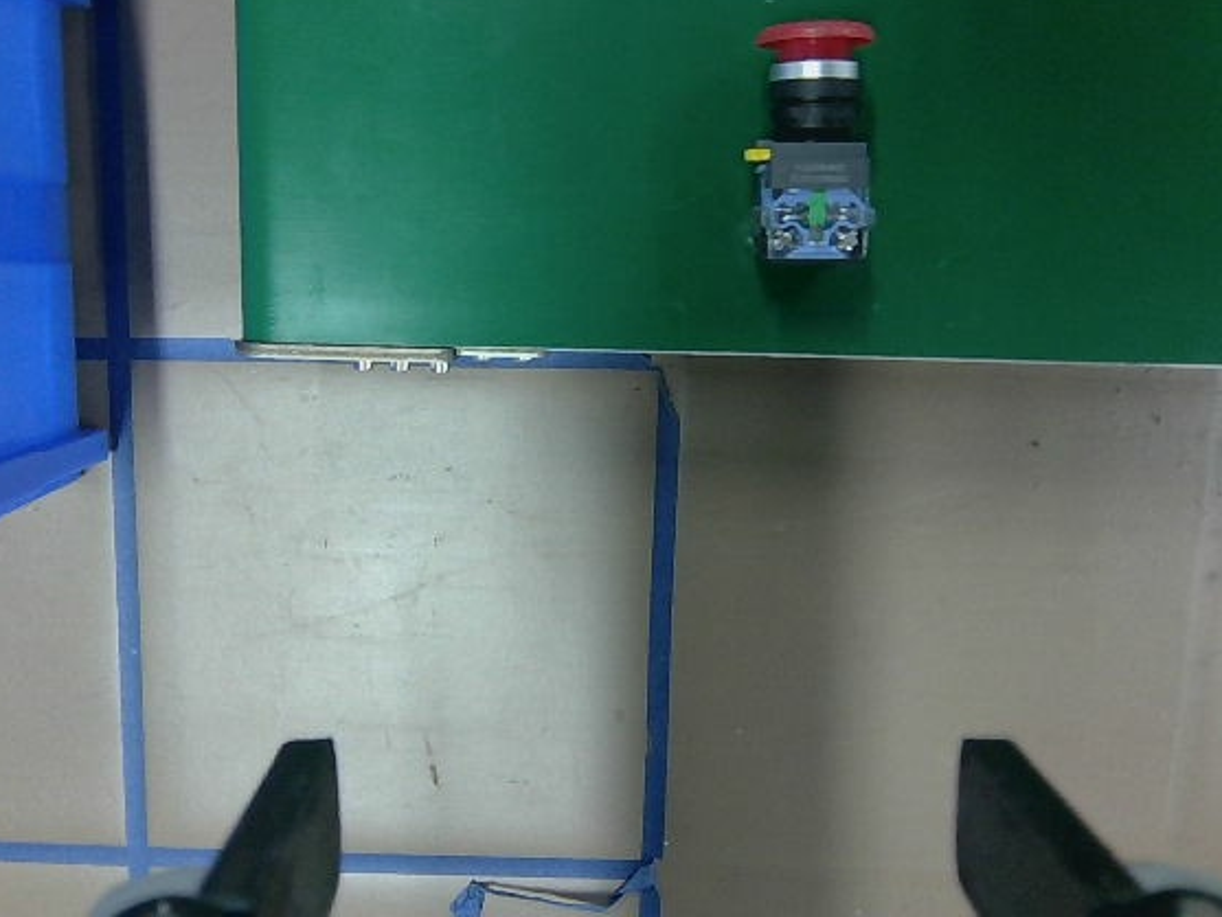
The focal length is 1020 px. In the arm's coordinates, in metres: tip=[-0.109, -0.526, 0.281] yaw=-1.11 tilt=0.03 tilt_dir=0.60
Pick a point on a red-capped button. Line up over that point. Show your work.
Red-capped button: pixel (799, 40)
Where the gripper would land: (614, 467)
Gap right in the picture ≈ 0.064 m
Gap up in the picture ≈ 0.160 m
Picture right, in the arm's axes = (cos(yaw), sin(yaw)) = (cos(-1.11), sin(-1.11)) = (0.445, -0.896)
Picture up, in the arm's axes = (-sin(yaw), cos(yaw)) = (0.896, 0.445)
Move = gap right × picture right + gap up × picture up = 0.064 × (0.445, -0.896) + 0.160 × (0.896, 0.445) = (0.172, 0.014) m
New position = tip + move = (-0.109, -0.526) + (0.172, 0.014) = (0.063, -0.512) m
Distance to move = √(0.172² + 0.014²) = 0.173 m
Lined up to begin with (within 0.02 m)? 0.173 ≥ 0.02, so no
